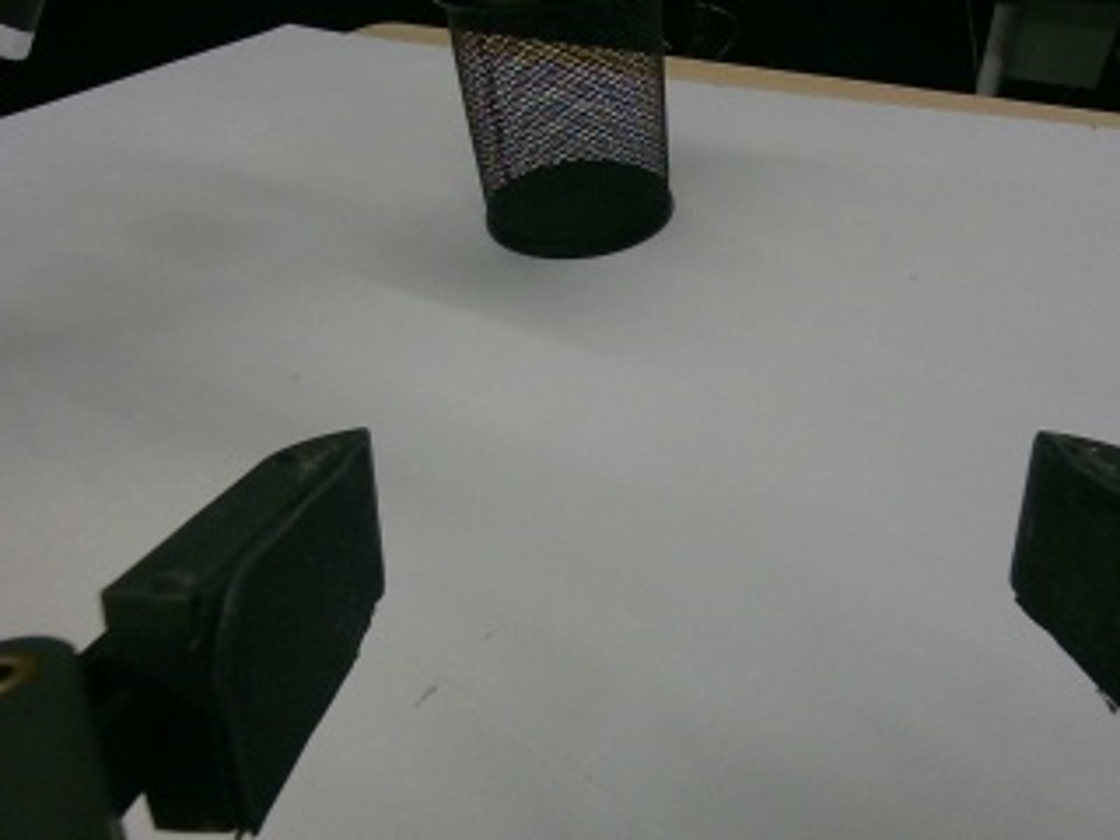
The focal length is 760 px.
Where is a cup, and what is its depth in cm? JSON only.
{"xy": [561, 64], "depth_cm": 26.1}
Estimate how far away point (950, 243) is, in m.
0.299
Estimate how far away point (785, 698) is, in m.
0.165
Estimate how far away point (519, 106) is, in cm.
27.2
